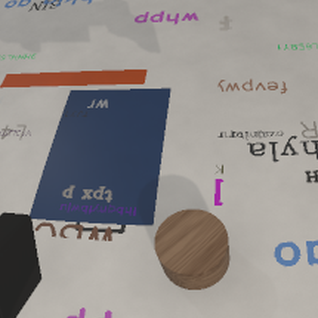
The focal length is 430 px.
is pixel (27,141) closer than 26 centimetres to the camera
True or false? false
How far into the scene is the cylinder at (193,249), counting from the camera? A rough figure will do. 31 centimetres
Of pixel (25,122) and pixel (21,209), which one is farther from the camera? pixel (25,122)
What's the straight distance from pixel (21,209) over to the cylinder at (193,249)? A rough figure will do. 17 centimetres
